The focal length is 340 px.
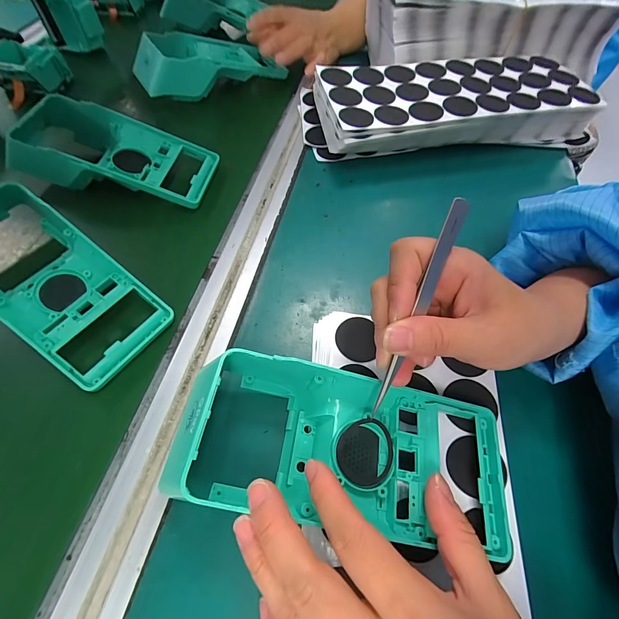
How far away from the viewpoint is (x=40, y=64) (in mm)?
413

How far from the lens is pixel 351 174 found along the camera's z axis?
0.370m

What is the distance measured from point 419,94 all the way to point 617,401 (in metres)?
0.346

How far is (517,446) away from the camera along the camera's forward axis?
22.9cm

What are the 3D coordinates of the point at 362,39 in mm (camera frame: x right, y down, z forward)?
(82, -416, 532)

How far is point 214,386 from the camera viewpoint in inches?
7.25

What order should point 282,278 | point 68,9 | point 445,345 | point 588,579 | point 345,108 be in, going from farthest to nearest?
point 68,9 → point 345,108 → point 282,278 → point 588,579 → point 445,345

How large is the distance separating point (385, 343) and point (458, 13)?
44.8 centimetres

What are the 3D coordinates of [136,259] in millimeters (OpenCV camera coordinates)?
(-163, -47, 321)

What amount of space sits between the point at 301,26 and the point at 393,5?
0.381ft

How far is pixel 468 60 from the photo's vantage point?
0.415 metres

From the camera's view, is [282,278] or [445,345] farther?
[282,278]

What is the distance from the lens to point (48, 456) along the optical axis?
42.0 centimetres

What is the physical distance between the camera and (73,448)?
1.416ft

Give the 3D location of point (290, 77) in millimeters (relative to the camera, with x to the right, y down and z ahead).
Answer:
(-27, -320, 476)

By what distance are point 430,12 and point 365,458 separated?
48.0 centimetres

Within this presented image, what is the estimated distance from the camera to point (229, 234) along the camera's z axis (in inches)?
12.68

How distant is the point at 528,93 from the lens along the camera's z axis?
38.5 centimetres

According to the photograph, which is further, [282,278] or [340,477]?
[282,278]

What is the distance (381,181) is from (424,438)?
0.273 meters

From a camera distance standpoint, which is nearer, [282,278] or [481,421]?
[481,421]

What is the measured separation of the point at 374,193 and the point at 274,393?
235 millimetres

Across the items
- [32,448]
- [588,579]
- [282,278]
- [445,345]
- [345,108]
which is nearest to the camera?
[445,345]
